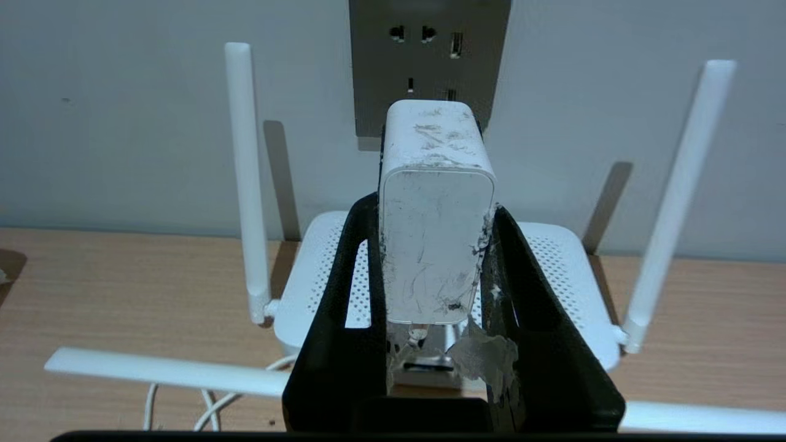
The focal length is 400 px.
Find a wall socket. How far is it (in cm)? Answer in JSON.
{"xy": [430, 56], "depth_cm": 23.6}
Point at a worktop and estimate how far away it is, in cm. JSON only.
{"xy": [123, 277], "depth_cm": 32.4}
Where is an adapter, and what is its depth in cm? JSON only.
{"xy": [432, 221], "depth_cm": 10.4}
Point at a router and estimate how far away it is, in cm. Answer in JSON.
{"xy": [553, 258], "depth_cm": 28.4}
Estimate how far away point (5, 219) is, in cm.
37.0
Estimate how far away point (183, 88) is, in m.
0.272
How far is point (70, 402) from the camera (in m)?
0.256
